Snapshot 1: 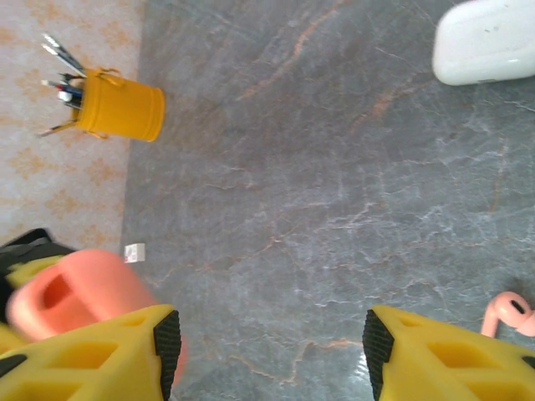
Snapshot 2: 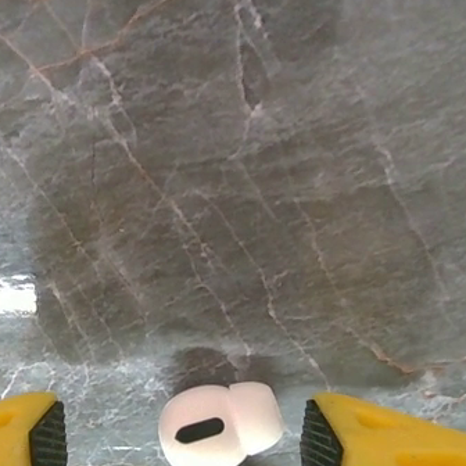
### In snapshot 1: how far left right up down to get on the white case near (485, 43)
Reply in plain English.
111 millimetres to the right and 71 millimetres up, then it's aligned.

